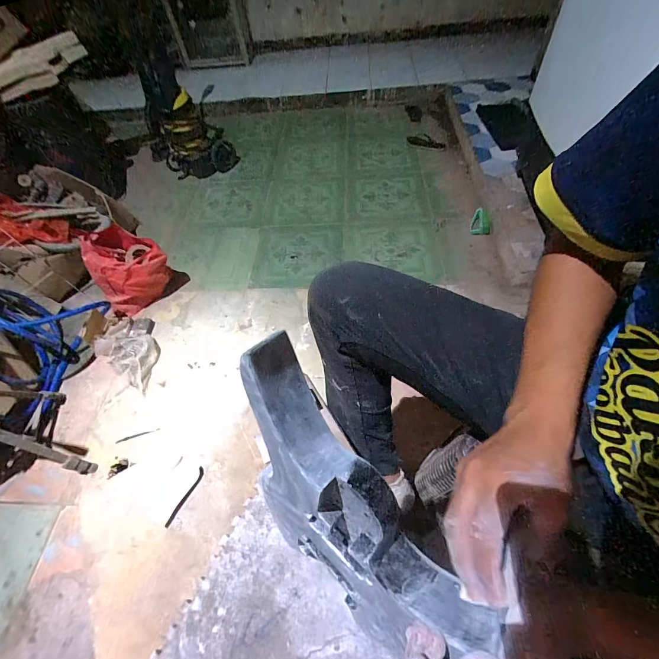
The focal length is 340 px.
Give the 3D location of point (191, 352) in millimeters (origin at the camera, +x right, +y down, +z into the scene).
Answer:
(-497, 84, 1209)

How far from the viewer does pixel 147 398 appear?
43.45 inches

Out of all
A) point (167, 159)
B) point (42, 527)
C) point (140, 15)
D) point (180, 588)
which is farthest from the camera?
point (167, 159)

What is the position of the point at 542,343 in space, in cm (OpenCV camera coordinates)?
(21.5, 1.4, 34.0)

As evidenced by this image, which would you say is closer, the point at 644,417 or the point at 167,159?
the point at 644,417

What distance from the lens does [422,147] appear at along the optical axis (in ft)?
5.911

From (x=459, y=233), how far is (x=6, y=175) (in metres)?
1.842

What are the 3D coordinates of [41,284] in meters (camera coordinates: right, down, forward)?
(-1.069, -0.168, 1.245)

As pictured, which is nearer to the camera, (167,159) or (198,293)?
(198,293)

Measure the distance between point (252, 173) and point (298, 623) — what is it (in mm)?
1817

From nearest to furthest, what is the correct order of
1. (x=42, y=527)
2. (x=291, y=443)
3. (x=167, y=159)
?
(x=291, y=443)
(x=42, y=527)
(x=167, y=159)

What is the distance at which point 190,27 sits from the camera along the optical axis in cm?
151.0

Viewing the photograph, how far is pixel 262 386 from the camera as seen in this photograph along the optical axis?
0.251 meters

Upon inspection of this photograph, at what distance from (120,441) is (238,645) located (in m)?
0.775

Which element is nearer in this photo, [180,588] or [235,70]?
[180,588]

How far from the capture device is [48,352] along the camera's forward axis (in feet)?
3.805

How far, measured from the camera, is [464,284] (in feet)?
4.094

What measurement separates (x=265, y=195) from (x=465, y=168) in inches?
38.65

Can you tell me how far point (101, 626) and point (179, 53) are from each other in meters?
2.295

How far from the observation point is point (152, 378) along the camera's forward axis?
45.33 inches

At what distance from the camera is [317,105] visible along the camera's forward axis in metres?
2.069

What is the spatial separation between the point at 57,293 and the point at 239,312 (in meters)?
0.705

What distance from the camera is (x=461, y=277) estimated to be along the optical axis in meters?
1.276
